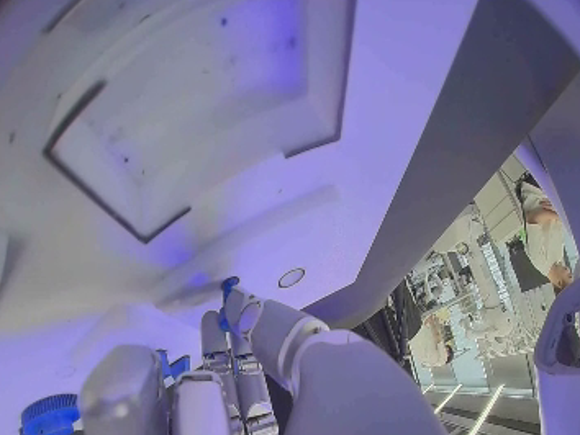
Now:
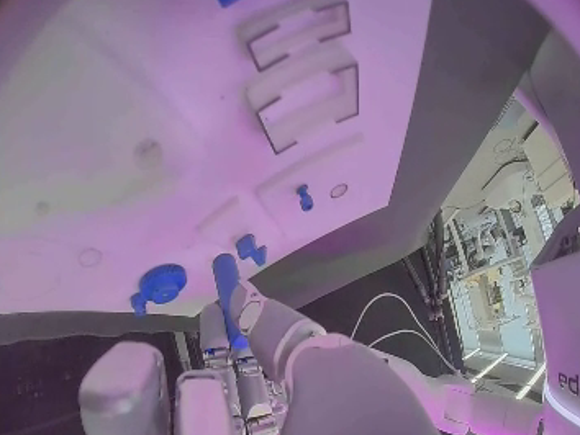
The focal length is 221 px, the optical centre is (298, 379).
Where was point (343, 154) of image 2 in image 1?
[301, 225]
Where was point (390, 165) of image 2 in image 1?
[367, 236]
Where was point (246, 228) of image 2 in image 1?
[153, 345]
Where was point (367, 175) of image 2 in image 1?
[335, 252]
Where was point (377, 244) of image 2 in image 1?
[337, 318]
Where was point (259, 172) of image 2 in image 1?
[148, 272]
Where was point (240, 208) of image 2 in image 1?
[132, 326]
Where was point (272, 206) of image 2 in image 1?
[187, 314]
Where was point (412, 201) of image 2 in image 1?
[382, 272]
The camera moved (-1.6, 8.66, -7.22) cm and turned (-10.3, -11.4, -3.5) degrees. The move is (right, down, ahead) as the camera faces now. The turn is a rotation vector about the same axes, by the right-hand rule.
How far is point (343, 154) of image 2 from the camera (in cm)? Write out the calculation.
Same point in image 1: (301, 225)
Lens distortion: too large to triangulate
Estimated depth ≈ 16.7 cm
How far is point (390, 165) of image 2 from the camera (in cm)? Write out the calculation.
Same point in image 1: (367, 236)
Lens distortion: too large to triangulate
Estimated depth ≈ 20.4 cm
